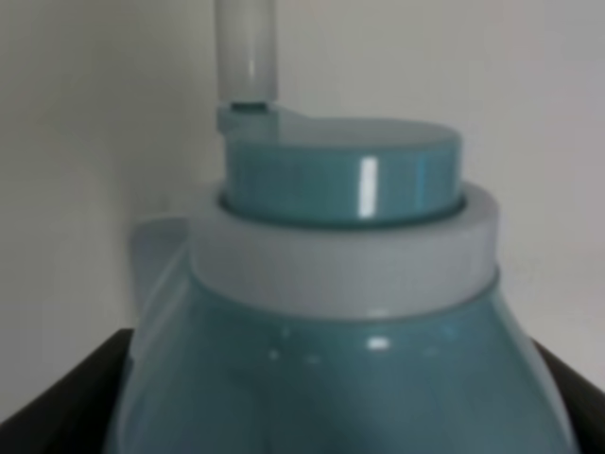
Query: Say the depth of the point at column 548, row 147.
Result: 0.287 m, roughly.
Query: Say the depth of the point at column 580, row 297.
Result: 0.291 m, roughly.
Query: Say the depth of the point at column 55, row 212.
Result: 0.303 m, roughly.
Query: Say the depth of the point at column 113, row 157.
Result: 0.299 m, roughly.
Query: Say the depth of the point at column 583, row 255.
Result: 0.290 m, roughly.
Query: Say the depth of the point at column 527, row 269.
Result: 0.291 m, roughly.
